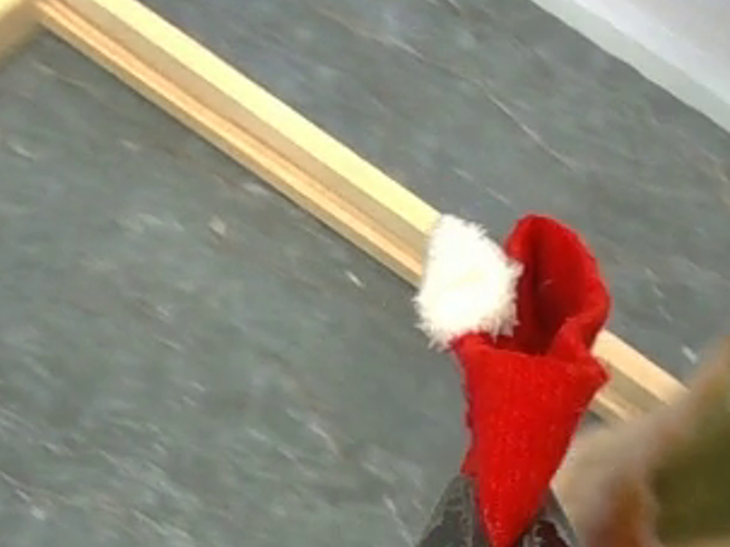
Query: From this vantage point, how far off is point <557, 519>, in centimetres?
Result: Approximately 11.8 cm.
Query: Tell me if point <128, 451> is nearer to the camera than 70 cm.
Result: Yes
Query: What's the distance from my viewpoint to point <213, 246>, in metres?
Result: It's 0.445 m away.
